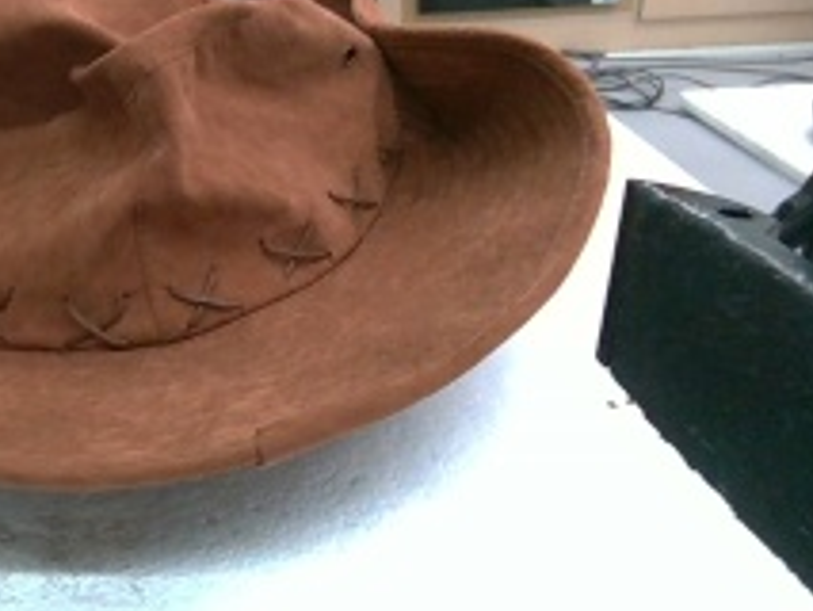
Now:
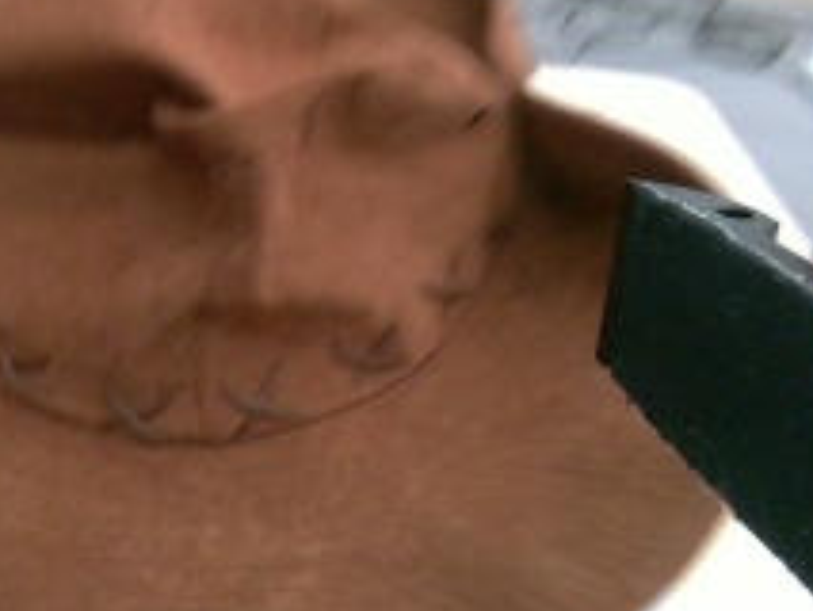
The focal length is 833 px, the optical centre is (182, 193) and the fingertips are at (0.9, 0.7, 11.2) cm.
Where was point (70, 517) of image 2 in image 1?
[48, 400]
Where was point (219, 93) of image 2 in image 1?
[121, 38]
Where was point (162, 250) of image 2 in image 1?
[95, 181]
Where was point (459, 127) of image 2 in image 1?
[338, 61]
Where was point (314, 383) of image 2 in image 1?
[250, 279]
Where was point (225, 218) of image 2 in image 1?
[144, 138]
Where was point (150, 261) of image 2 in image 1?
[86, 191]
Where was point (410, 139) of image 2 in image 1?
[296, 71]
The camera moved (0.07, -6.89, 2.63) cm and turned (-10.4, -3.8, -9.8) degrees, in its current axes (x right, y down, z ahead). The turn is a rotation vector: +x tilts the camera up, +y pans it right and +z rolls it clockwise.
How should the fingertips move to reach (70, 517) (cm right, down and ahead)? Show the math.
Same point in image 1: (48, 400)
Lens distortion: small
Corrected for the turn = (48, 400) rotated by (10.4, 3.8, 9.8) degrees = (87, 224)
Disparity in y = 224 − 517 = -293 px
Pixels from centre = 224 − 193 = 31 px
Depth = (focal length × move down − pixels from centre × move ahead) / disparity = (833 × (-6.89) − 31 × 2.63) / (-293) = (-5739.37 − 81.53) / (-293) = -5820.9 / (-293) = 19.9 cm
Right of the camera = (x − centre x) × depth / focal length = (70 − 182) × 19.9 / 833 = -2.7 cm
Down from the camera = (y − centre y) × depth / focal length = (517 − 193) × 19.9 / 833 = 7.7 cm
From the fingertips = (right, down, depth) − fingertips = (-2.7, 7.7, 19.9) − (0.9, 0.7, 11.2) = (-3.6, 7.0, 8.7) cm
Between the fingers? no
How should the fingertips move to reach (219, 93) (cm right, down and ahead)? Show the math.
Same point in image 1: (121, 38)
Lens distortion: small
Corrected for the turn = (121, 38) rotated by (10.4, 3.8, 9.8) degrees = (217, -129)
Disparity in y = -129 − 93 = -222 px
Pixels from centre = -129 − 193 = -322 px
Depth = (focal length × move down − pixels from centre × move ahead) / disparity = (833 × (-6.89) − (-322) × 2.63) / (-222) = (-5739.37 − (-846.86)) / (-222) = -4892.51 / (-222) = 22.0 cm
Right of the camera = (x − centre x) × depth / focal length = (219 − 182) × 22.0 / 833 = 1.0 cm
Down from the camera = (y − centre y) × depth / focal length = (93 − 193) × 22.0 / 833 = -2.6 cm
From the fingertips = (right, down, depth) − fingertips = (1.0, -2.6, 22.0) − (0.9, 0.7, 11.2) = (0.1, -3.3, 10.8) cm
Between the fingers? no
